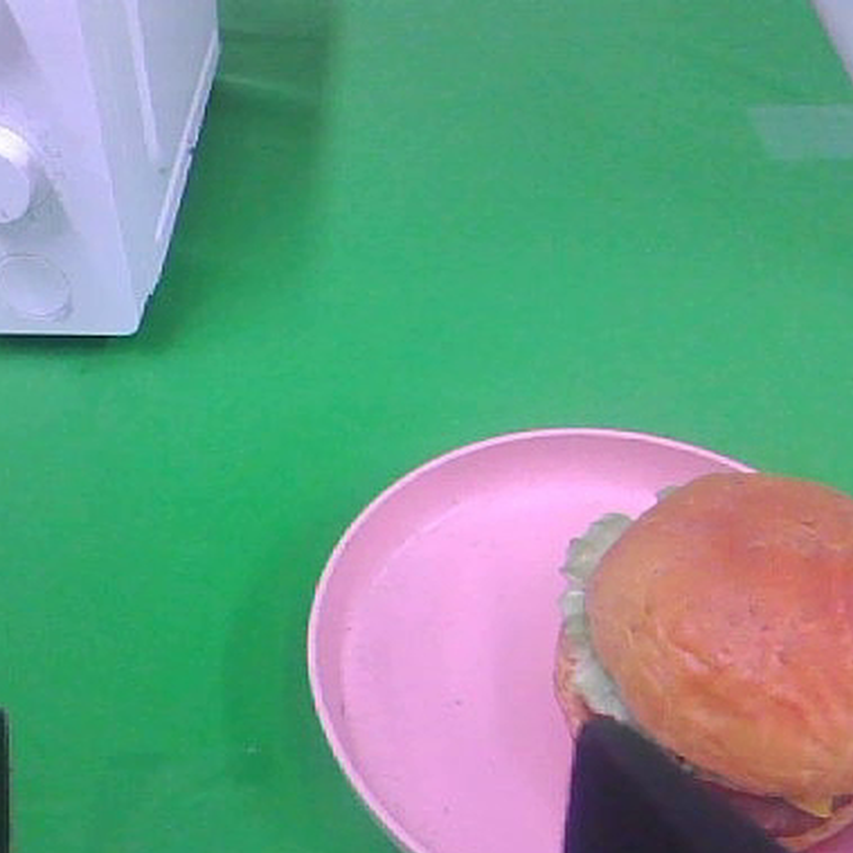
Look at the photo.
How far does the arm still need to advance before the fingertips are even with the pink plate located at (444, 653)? around 26.3 cm
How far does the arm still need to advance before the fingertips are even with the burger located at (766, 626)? around 17.1 cm
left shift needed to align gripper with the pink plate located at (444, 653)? nope
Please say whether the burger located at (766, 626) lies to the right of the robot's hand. yep
